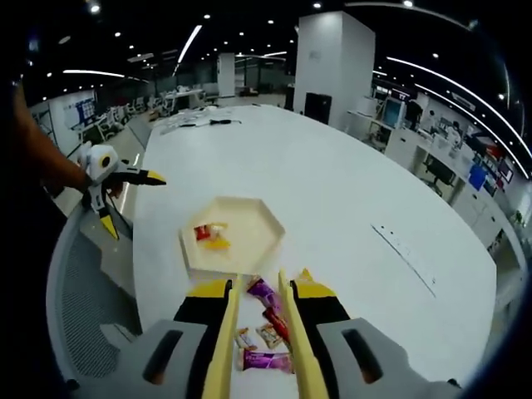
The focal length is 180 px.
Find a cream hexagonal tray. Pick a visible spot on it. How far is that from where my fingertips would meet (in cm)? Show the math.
Where the fingertips would meet: pixel (277, 275), depth ≈ 12.8 cm
Cream hexagonal tray: pixel (253, 232), depth ≈ 38.3 cm
Forward = object depth − fingertip depth = 38.3 − 12.8 = 25.5 cm
Right of the fingertips ≈ -3.0 cm
Down from the fingertips ≈ 0.7 cm
Distance = √(forward² + right² + down²) = √(25.5² + (-3.0)² + 0.7²) = 25.7 cm
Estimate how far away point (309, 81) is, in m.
2.441
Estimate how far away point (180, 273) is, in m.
0.300
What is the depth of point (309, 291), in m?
0.086
